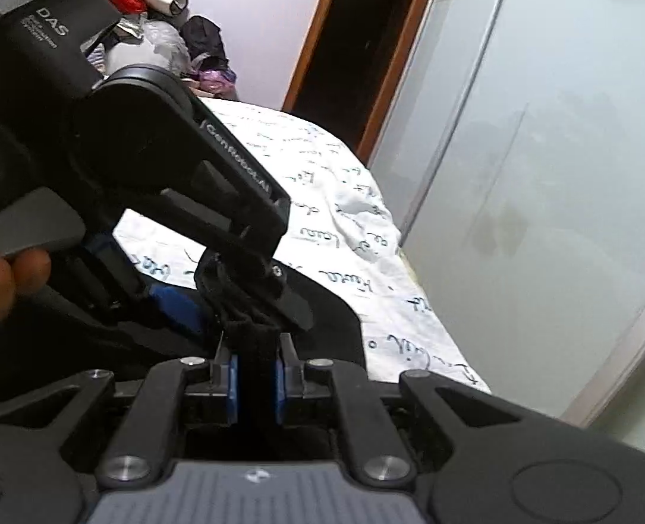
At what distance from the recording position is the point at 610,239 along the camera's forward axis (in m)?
0.440

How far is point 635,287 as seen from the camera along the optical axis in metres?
0.385

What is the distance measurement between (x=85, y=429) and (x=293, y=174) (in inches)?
18.71

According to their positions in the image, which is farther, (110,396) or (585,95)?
(585,95)

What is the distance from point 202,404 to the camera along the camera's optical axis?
8.3 centimetres

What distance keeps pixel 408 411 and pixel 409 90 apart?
1566 millimetres

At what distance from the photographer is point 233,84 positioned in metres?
2.408

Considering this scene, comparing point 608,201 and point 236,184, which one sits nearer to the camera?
point 236,184

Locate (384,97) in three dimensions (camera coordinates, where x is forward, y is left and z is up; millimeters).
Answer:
(1672, -262, 651)

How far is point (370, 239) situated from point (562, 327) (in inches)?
11.11

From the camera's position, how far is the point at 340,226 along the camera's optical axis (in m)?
0.423

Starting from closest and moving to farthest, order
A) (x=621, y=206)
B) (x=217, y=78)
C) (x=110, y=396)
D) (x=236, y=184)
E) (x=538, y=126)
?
(x=110, y=396)
(x=236, y=184)
(x=621, y=206)
(x=538, y=126)
(x=217, y=78)

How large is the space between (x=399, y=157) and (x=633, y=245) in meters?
1.046

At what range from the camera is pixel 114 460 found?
5.4 cm

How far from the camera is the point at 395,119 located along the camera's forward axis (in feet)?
5.175

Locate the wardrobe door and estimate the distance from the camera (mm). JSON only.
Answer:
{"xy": [568, 153], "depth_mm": 551}

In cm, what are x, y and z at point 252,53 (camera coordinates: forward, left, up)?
(252.7, 41.2, 130.2)

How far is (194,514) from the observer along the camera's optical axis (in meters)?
0.048
